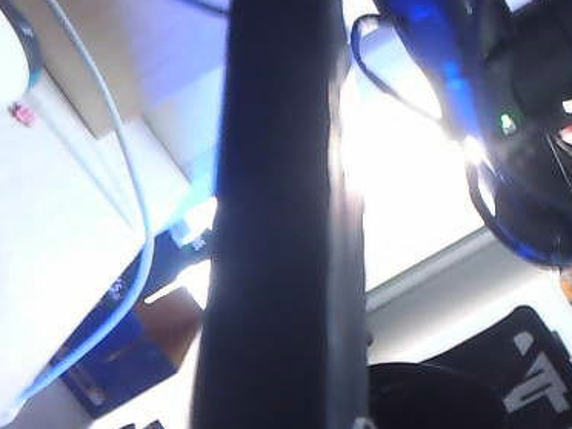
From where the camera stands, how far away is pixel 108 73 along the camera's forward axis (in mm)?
582

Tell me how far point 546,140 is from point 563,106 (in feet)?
0.067

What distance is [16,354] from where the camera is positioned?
1.303 feet

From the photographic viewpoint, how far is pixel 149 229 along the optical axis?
57.3cm

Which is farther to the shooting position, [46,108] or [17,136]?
[46,108]

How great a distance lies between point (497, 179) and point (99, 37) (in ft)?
1.163

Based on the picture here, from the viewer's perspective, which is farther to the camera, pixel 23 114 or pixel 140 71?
pixel 140 71

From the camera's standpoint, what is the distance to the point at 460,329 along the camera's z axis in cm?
363.4

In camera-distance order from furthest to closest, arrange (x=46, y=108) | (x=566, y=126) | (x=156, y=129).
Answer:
1. (x=156, y=129)
2. (x=46, y=108)
3. (x=566, y=126)

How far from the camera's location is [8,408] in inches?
14.79

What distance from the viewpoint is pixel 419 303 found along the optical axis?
3.886 m

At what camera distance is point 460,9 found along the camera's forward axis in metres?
0.313

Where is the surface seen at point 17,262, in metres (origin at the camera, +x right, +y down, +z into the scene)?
(-0.154, 0.027, 0.434)

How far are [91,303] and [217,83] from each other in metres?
0.291

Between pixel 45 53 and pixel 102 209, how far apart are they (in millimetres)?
138

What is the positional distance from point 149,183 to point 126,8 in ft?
0.523

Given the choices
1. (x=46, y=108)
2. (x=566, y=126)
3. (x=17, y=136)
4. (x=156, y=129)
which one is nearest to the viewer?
(x=566, y=126)

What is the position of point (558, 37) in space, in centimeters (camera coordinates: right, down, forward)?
(13.7, -8.9, 33.5)

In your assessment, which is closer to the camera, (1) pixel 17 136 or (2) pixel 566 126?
(2) pixel 566 126

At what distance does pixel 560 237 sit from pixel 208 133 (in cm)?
42.4

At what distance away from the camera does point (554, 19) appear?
1.100 feet

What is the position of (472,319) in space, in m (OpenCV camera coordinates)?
(0.982, 0.555, 3.633)

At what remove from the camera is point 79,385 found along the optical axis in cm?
171.1
